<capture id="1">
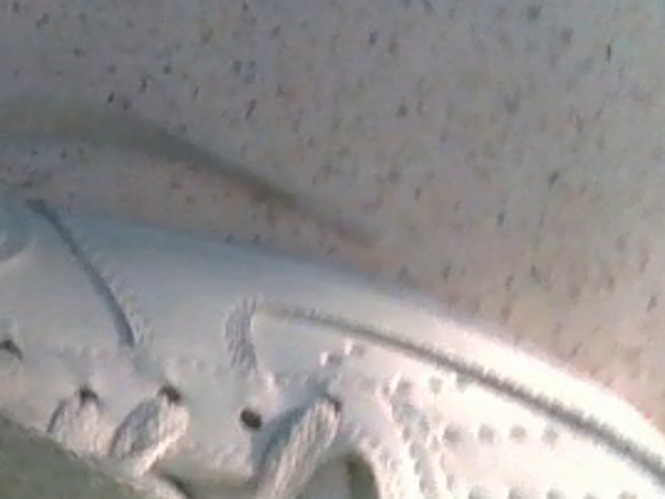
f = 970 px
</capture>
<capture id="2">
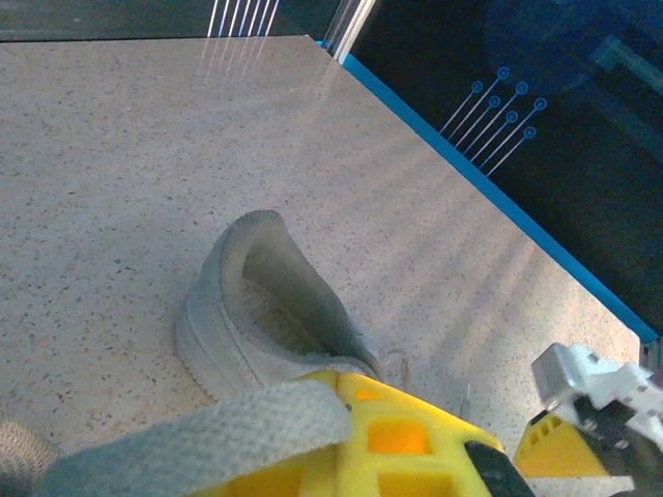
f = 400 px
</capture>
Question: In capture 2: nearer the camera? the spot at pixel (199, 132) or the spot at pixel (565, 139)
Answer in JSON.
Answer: {"value": "spot at pixel (199, 132)"}

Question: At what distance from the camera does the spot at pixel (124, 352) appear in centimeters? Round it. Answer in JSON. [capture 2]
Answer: {"value_cm": 26}

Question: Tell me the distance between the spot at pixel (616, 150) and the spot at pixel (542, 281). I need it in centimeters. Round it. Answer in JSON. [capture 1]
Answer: {"value_cm": 4}

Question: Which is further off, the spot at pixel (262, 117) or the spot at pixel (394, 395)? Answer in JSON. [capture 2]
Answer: {"value": "spot at pixel (262, 117)"}

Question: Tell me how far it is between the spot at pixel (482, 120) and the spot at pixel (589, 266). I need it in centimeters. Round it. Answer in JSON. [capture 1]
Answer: {"value_cm": 4}

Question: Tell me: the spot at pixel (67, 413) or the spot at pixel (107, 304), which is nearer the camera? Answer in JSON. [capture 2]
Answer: {"value": "spot at pixel (67, 413)"}

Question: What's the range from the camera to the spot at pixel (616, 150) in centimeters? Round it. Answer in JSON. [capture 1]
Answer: {"value_cm": 25}

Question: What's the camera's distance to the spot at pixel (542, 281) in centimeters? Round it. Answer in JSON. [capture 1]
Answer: {"value_cm": 24}

